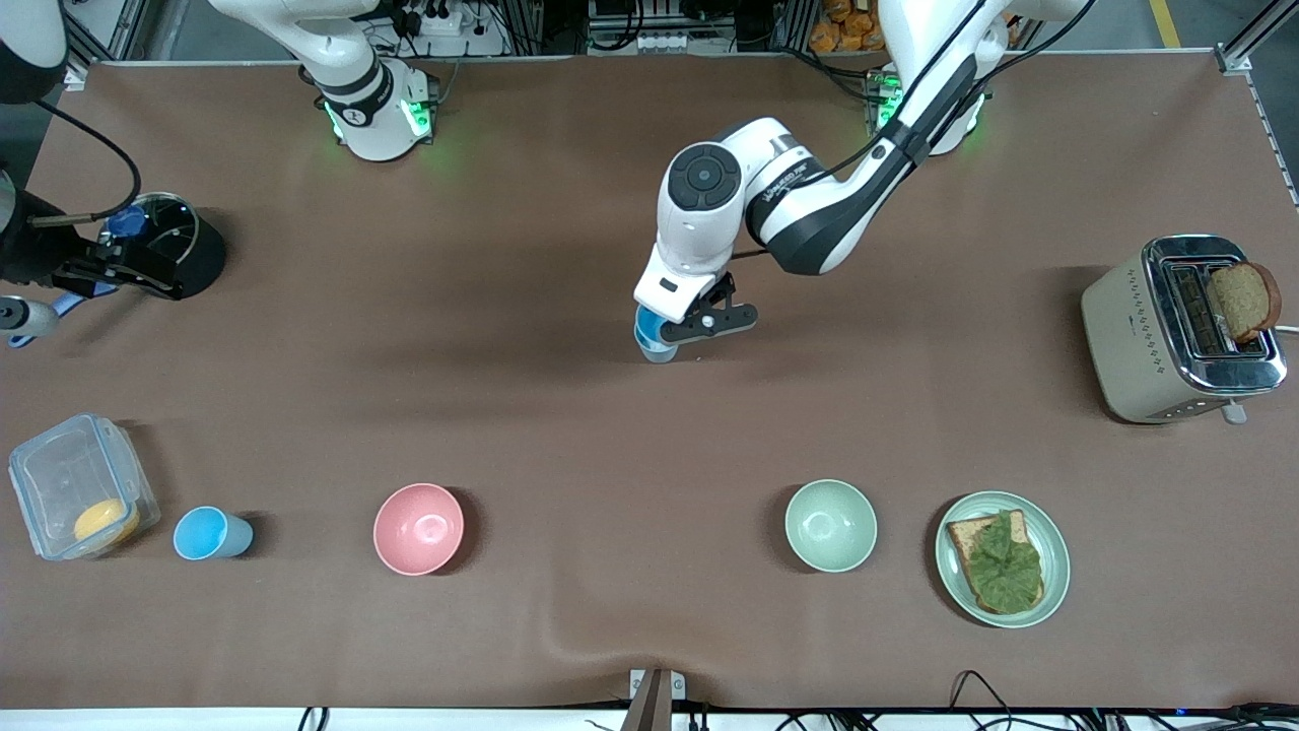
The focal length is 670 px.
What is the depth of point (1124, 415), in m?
1.072
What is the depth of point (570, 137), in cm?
127.5
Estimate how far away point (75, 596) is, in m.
1.015
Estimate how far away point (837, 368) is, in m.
1.115
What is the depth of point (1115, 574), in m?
0.994
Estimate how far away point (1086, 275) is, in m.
1.168
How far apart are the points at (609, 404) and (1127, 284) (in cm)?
82.5
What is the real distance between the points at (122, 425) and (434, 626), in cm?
63.6
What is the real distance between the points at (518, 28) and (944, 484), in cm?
180.2
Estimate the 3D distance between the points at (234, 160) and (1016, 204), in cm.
147.4
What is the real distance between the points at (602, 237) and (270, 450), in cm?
65.9
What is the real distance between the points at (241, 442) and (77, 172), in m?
0.685
